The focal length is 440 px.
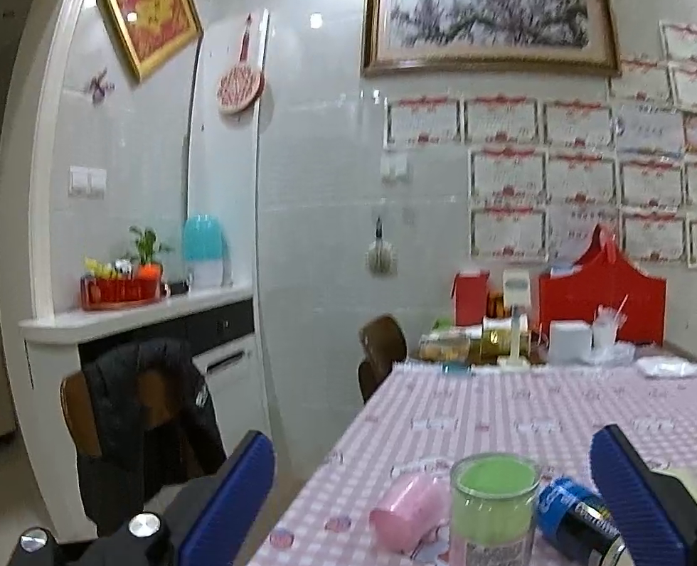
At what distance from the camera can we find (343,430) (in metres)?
1.688

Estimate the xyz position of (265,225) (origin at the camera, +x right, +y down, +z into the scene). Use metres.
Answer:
(-0.333, -0.227, 1.719)

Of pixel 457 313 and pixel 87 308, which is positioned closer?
pixel 87 308

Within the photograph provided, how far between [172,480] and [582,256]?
58.79 inches

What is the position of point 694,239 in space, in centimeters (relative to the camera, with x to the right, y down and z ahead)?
(122.6, -18.3, 121.5)

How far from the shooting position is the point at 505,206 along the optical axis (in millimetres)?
1435

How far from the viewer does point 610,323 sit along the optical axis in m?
0.998

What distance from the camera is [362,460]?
0.586m

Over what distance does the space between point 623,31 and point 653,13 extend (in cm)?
19.3

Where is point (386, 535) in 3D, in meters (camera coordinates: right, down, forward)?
(0.029, 0.247, 0.381)

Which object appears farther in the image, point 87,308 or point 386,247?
point 386,247

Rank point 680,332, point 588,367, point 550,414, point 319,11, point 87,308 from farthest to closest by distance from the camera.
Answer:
1. point 319,11
2. point 680,332
3. point 87,308
4. point 588,367
5. point 550,414

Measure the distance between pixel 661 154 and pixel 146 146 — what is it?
1.913m

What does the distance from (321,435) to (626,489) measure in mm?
1747

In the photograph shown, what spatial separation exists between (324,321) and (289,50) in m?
1.123

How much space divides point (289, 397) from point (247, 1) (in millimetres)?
1771

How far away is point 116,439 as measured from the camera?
2.708 ft

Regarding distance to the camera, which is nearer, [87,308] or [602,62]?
[87,308]

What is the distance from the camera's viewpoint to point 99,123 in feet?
4.195

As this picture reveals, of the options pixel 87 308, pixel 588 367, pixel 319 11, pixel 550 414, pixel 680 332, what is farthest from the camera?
pixel 319 11

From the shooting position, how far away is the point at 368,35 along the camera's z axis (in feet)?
4.965

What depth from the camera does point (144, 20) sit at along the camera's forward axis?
1363mm

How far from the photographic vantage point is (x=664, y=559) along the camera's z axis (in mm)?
57
